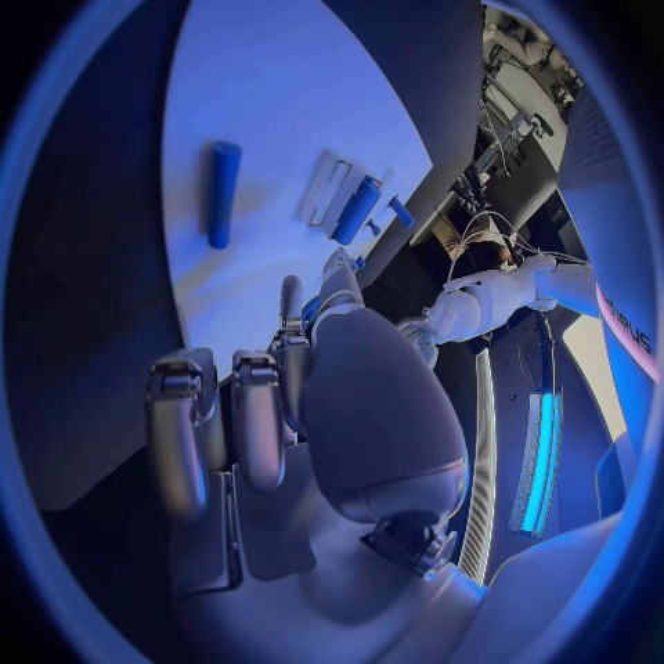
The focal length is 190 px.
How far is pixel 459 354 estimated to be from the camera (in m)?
2.128

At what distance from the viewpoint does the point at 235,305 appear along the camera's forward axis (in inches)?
7.19

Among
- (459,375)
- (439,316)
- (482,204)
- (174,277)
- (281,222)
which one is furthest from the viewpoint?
(459,375)

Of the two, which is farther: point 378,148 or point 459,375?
point 459,375

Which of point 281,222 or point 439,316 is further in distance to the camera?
point 439,316

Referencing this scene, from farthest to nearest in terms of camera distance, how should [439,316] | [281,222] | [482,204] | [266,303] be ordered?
[482,204] → [439,316] → [266,303] → [281,222]

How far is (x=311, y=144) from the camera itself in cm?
10.5

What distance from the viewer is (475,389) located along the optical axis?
6.998ft

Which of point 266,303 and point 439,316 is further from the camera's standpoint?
point 439,316

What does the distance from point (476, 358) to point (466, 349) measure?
41.1 cm

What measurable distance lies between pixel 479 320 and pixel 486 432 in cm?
231.5

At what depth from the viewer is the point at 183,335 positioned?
0.480ft

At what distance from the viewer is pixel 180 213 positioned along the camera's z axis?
0.077 metres

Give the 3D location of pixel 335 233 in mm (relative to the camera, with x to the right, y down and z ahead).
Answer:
(9, -81, 183)

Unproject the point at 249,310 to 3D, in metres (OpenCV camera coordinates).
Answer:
(-0.093, -0.020, 0.213)

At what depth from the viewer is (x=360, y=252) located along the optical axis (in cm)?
33.3

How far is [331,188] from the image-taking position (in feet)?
0.451

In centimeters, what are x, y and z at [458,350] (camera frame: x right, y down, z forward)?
(177.6, 21.1, 213.9)

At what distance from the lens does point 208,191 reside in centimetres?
8.1

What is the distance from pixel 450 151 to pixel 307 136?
0.373 meters

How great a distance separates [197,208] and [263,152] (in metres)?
0.047

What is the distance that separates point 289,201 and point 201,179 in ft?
0.243

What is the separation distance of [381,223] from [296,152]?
0.233 m
